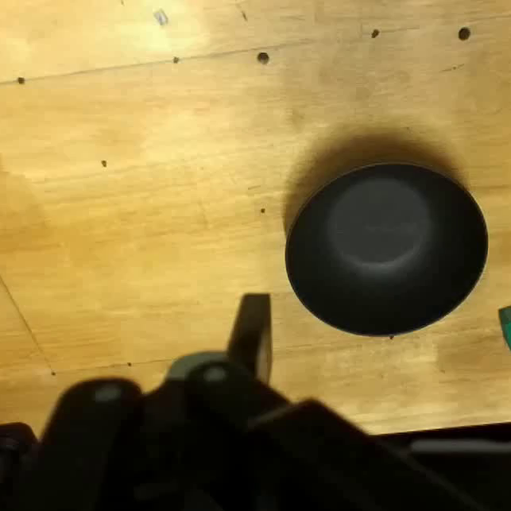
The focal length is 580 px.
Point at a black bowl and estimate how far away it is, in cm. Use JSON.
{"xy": [384, 246], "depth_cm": 54.8}
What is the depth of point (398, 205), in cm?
52.5
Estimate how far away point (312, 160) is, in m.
0.510
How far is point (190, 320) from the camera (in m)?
0.608
